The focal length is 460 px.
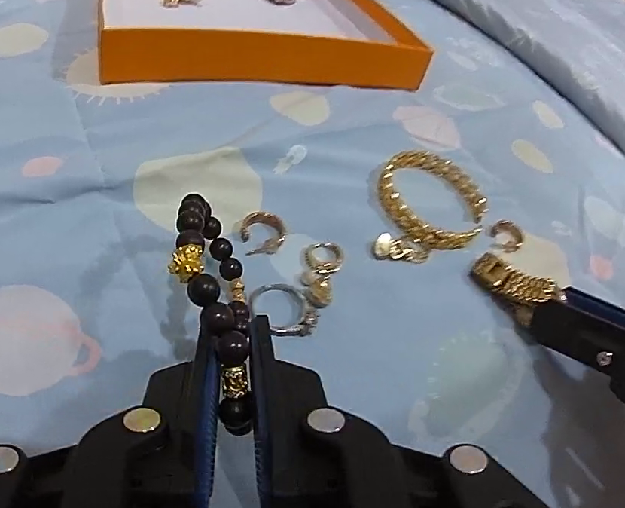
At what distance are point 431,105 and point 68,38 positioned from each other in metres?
0.239

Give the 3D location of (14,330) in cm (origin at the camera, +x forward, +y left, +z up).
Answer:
(12.7, 9.5, -2.7)

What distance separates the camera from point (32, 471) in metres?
0.063

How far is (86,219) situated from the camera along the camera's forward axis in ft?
0.533

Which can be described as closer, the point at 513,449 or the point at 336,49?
the point at 513,449

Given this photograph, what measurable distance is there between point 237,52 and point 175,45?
3.4 cm

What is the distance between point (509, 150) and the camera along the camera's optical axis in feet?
0.930

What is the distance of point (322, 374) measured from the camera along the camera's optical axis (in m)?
0.152

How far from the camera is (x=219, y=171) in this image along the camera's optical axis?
19.6cm

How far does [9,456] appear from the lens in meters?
0.060

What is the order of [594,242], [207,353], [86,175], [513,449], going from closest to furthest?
[207,353]
[513,449]
[86,175]
[594,242]

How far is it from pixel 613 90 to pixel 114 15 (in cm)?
45.3

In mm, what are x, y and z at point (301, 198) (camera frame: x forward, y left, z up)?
(200, 5, 24)

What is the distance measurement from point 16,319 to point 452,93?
305 millimetres

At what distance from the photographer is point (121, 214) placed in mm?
168

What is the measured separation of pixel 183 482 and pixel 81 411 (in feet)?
0.234

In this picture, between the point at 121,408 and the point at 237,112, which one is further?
the point at 237,112

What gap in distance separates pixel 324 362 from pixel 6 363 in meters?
0.104

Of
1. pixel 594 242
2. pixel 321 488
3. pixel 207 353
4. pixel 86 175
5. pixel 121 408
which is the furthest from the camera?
pixel 594 242

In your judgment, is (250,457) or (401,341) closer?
(250,457)

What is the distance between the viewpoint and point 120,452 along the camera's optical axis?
0.066 metres

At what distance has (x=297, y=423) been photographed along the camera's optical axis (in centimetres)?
8.3

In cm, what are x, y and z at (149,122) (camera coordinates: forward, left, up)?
(20.5, 7.7, 6.2)
